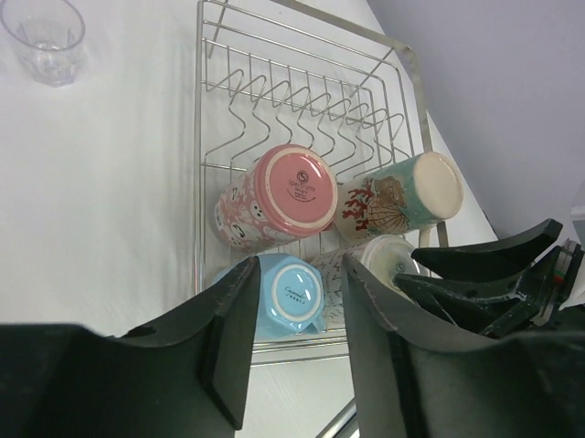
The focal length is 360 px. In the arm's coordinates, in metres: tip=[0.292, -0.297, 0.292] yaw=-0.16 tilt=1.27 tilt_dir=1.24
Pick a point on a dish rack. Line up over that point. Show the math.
Dish rack: at (277, 84)
Where the gripper would land: (179, 316)
Offset right in the image ≈ 0.095 m
Offset up in the image ≈ 0.327 m
Image right, in the arm's axes = (cos(yaw), sin(yaw)) = (cos(-0.16), sin(-0.16)) = (0.987, -0.159)
Image up, in the arm's axes = (-sin(yaw), cos(yaw)) = (0.159, 0.987)
Move = offset right × image right + offset up × image up = 0.095 × (0.987, -0.159) + 0.327 × (0.159, 0.987) = (0.146, 0.308) m
New position = tip + move = (0.292, -0.297) + (0.146, 0.308) = (0.438, 0.011) m
Length of the move = √(0.146² + 0.308²) = 0.341 m
Lined up before moving (within 0.02 m)? 0.341 ≥ 0.02, so no
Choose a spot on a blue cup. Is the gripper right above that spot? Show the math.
Blue cup: at (291, 286)
Where the gripper would land: (179, 316)
Offset right in the image ≈ 0.064 m
Offset up in the image ≈ 0.016 m
Image right, in the arm's axes = (cos(yaw), sin(yaw)) = (cos(-0.16), sin(-0.16)) = (0.987, -0.159)
Image up, in the arm's axes = (-sin(yaw), cos(yaw)) = (0.159, 0.987)
Move = offset right × image right + offset up × image up = 0.064 × (0.987, -0.159) + 0.016 × (0.159, 0.987) = (0.066, 0.006) m
New position = tip + move = (0.292, -0.297) + (0.066, 0.006) = (0.358, -0.291) m
Length of the move = √(0.066² + 0.006²) = 0.066 m
Lined up (within 0.02 m)? 0.066 ≥ 0.02, so no
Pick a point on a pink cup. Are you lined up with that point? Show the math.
Pink cup: at (281, 203)
Where the gripper would land: (179, 316)
Offset right in the image ≈ 0.047 m
Offset up in the image ≈ 0.085 m
Image right, in the arm's axes = (cos(yaw), sin(yaw)) = (cos(-0.16), sin(-0.16)) = (0.987, -0.159)
Image up, in the arm's axes = (-sin(yaw), cos(yaw)) = (0.159, 0.987)
Move = offset right × image right + offset up × image up = 0.047 × (0.987, -0.159) + 0.085 × (0.159, 0.987) = (0.060, 0.076) m
New position = tip + move = (0.292, -0.297) + (0.060, 0.076) = (0.352, -0.221) m
Length of the move = √(0.060² + 0.076²) = 0.097 m
Lined up (within 0.02 m)? 0.097 ≥ 0.02, so no
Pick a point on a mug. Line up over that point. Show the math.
Mug: at (415, 193)
Where the gripper would land: (179, 316)
Offset right in the image ≈ 0.186 m
Offset up in the image ≈ 0.115 m
Image right, in the arm's axes = (cos(yaw), sin(yaw)) = (cos(-0.16), sin(-0.16)) = (0.987, -0.159)
Image up, in the arm's axes = (-sin(yaw), cos(yaw)) = (0.159, 0.987)
Move = offset right × image right + offset up × image up = 0.186 × (0.987, -0.159) + 0.115 × (0.159, 0.987) = (0.202, 0.084) m
New position = tip + move = (0.292, -0.297) + (0.202, 0.084) = (0.494, -0.213) m
Length of the move = √(0.202² + 0.084²) = 0.219 m
Lined up before moving (within 0.02 m)? 0.219 ≥ 0.02, so no
